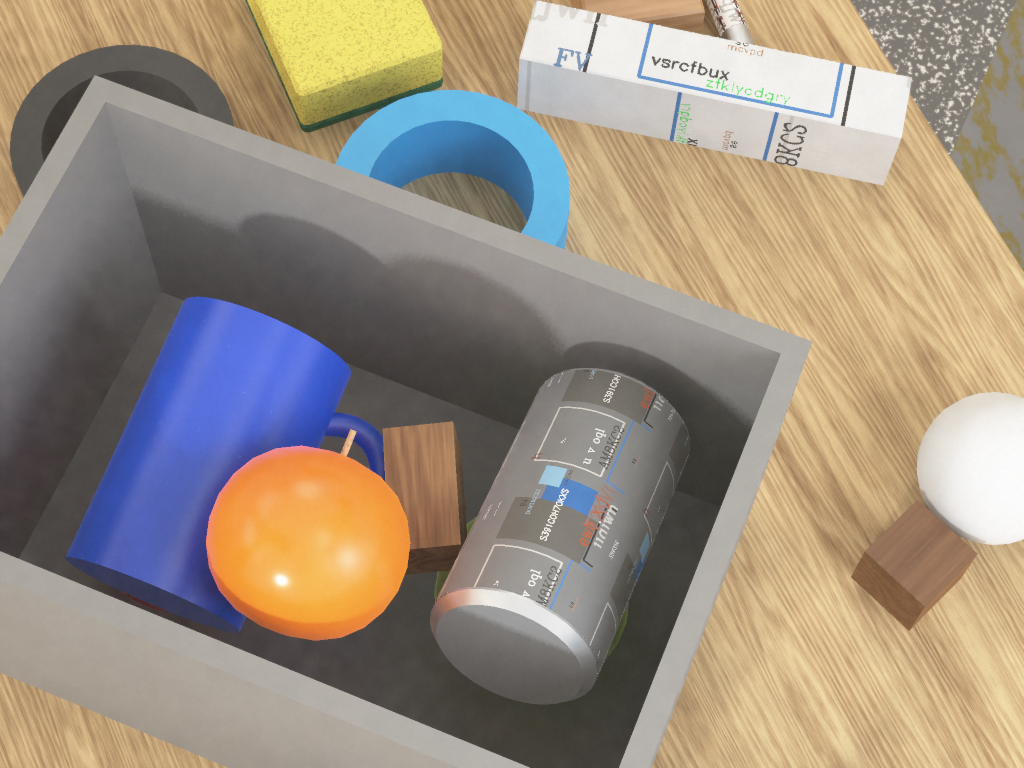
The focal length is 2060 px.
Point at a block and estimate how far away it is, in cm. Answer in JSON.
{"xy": [428, 491], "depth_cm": 79.1}
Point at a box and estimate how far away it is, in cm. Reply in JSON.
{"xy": [712, 92], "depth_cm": 96.2}
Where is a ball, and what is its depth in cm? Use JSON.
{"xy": [976, 468], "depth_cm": 87.2}
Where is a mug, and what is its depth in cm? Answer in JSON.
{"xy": [197, 442], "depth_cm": 78.0}
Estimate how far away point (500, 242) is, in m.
0.787
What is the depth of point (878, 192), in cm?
99.5
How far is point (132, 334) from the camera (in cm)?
94.3
